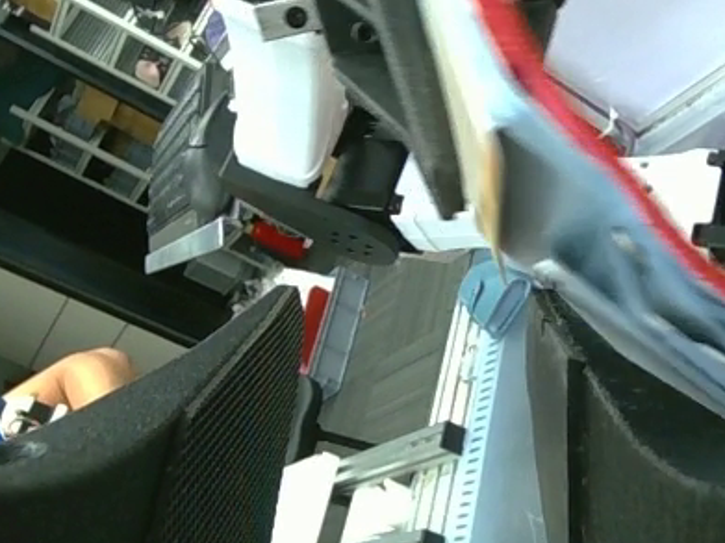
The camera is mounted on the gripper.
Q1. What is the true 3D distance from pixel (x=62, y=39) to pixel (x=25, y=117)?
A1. Roughly 0.49 meters.

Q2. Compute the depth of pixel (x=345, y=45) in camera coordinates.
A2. It's roughly 0.19 meters from the lens.

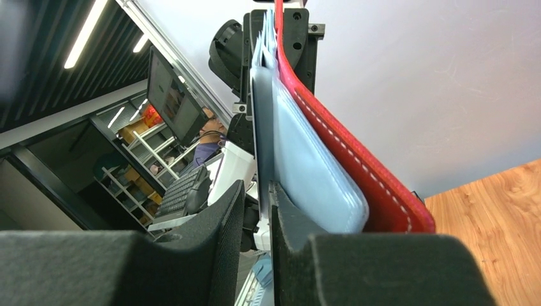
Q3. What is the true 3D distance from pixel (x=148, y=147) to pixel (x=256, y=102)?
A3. Roughly 4.38 meters.

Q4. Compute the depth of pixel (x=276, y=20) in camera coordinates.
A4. It's roughly 0.13 meters from the lens.

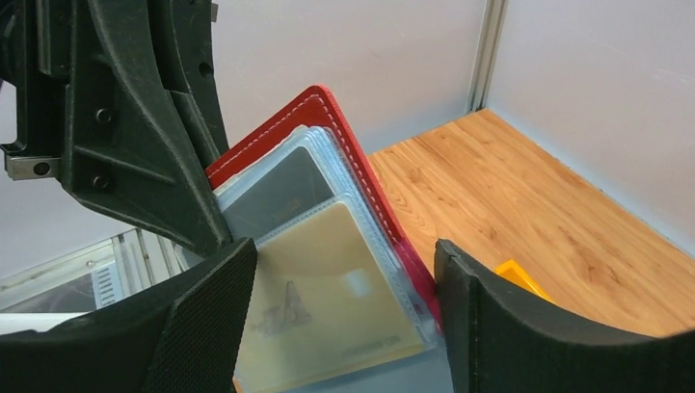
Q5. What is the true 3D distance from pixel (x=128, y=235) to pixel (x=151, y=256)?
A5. Roughly 0.07 meters.

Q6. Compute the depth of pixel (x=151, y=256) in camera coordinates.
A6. It's roughly 0.70 meters from the lens.

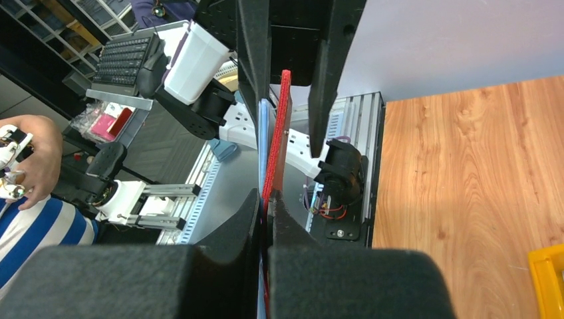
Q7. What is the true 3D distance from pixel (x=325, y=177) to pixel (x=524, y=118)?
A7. Roughly 0.40 meters.

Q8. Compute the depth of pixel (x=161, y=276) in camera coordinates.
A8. It's roughly 0.03 meters from the lens.

